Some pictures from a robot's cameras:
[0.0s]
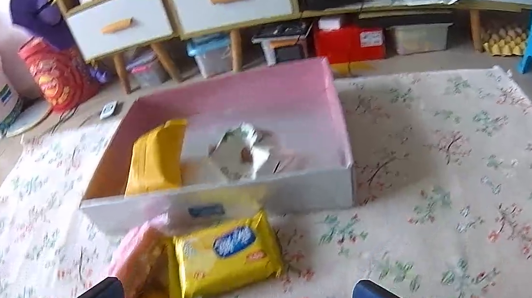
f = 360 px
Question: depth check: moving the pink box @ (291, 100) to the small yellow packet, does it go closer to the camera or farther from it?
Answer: Closer

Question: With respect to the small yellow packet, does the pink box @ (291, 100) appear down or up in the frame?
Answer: Up

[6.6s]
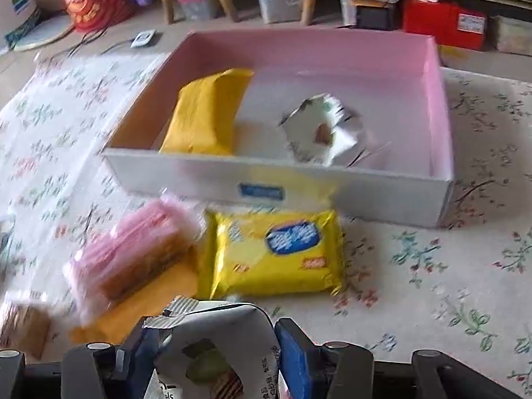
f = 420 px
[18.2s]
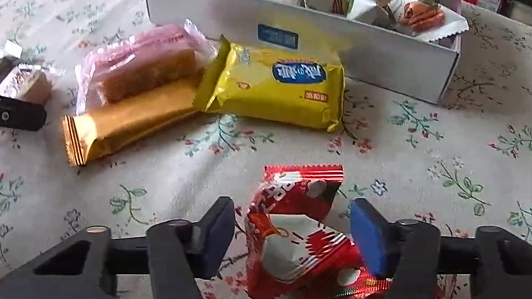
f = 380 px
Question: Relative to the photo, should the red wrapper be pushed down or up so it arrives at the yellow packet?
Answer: Up

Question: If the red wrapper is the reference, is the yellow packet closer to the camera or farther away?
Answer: Farther

